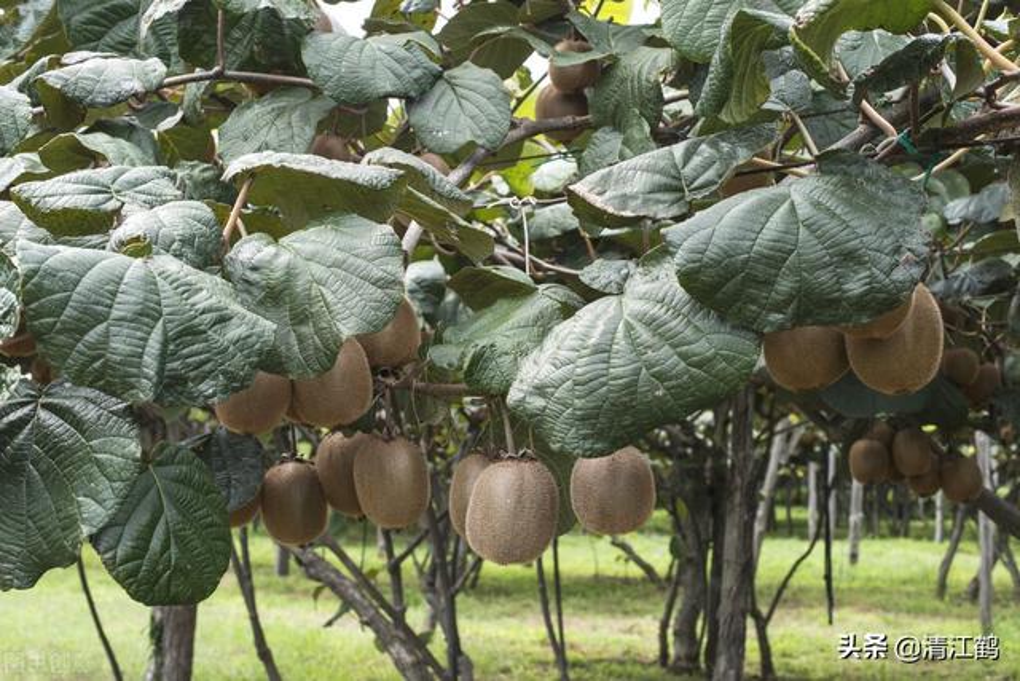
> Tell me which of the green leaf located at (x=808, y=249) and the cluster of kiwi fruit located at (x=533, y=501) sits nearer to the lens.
That's the green leaf.
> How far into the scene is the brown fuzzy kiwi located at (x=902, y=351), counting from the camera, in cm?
Depth: 103.6 centimeters.
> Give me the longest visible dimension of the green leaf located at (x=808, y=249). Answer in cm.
About 13.1 centimeters, I think.
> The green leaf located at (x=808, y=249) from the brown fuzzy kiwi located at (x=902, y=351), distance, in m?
Estimated: 0.117 meters.
